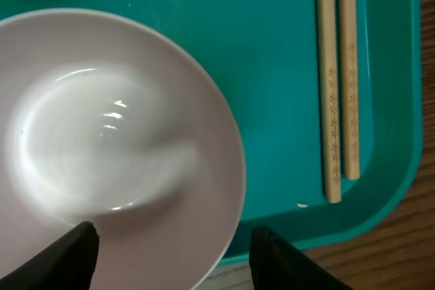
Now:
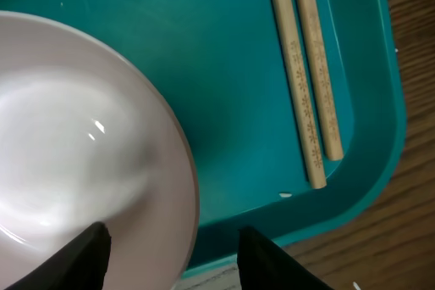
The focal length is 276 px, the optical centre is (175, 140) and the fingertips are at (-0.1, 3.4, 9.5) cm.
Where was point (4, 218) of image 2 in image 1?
[45, 193]
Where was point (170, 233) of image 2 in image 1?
[203, 226]
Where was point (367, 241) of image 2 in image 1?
[368, 256]
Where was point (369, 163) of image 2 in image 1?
[382, 186]
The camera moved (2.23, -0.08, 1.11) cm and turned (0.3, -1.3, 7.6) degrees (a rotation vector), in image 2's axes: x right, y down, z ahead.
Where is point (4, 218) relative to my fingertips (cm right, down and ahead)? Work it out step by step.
Match in image 1: (45, 193)
Lens distortion: small
With the camera's turn undone = (45, 193) rotated by (-0.3, 1.3, -7.6) degrees = (61, 210)
Parallax in x = 61 - 4 = 57 px
Pixels from centre = 61 - 175 = -114 px
Depth = (focal length · move right - pixels from centre · move ahead) / parallax = (276 · 2.23 - (-114) · 1.11) / 57 = (615.48 - (-126.54)) / 57 = 742.02 / 57 = 13.0 cm
Right of the camera = (x - centre x) · depth / focal length = (4 - 175) · 13.0 / 276 = -8.1 cm
Down from the camera = (y - centre y) · depth / focal length = (218 - 140) · 13.0 / 276 = 3.7 cm
From the fingertips = (right, down, depth) - fingertips = (-8.1, 3.7, 13.0) - (-0.1, 3.4, 9.5) = (-8.0, 0.3, 3.5) cm
Between the fingers? no
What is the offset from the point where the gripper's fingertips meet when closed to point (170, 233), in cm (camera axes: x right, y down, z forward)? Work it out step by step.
Match in image 1: (203, 226)
Lens distortion: small
With the camera's turn undone = (203, 226) rotated by (-0.3, 1.3, -7.6) degrees = (221, 223)
Parallax in x = 221 - 170 = 51 px
Pixels from centre = 221 - 175 = 46 px
Depth = (focal length · move right - pixels from centre · move ahead) / parallax = (276 · 2.23 - 46 · 1.11) / 51 = (615.48 - 51.06) / 51 = 564.42 / 51 = 11.1 cm
Right of the camera = (x - centre x) · depth / focal length = (170 - 175) · 11.1 / 276 = -0.2 cm
Down from the camera = (y - centre y) · depth / focal length = (233 - 140) · 11.1 / 276 = 3.7 cm
From the fingertips = (right, down, depth) - fingertips = (-0.2, 3.7, 11.1) - (-0.1, 3.4, 9.5) = (-0.1, 0.3, 1.6) cm
Between the fingers? maybe
